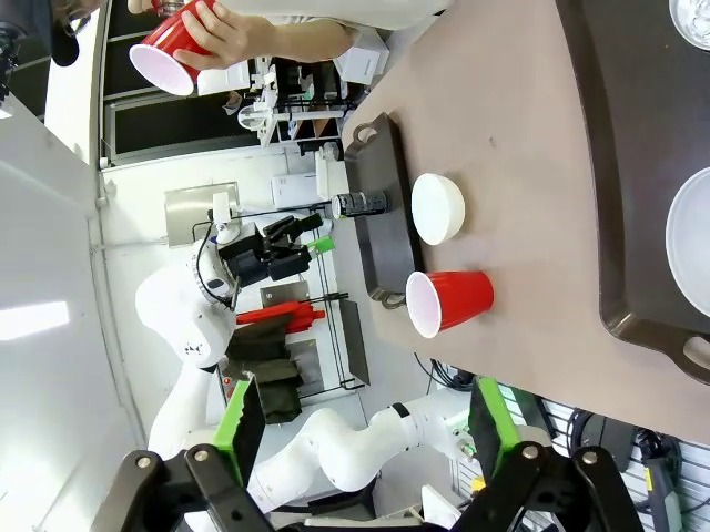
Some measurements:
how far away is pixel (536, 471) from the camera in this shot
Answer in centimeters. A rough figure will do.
9 cm

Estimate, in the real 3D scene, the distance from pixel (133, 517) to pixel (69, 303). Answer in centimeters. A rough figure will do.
367 cm

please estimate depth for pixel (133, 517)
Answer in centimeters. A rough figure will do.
7 cm

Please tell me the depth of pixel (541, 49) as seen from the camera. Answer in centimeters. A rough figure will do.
38 cm

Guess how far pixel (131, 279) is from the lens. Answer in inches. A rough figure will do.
148 in

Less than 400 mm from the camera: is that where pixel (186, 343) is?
no

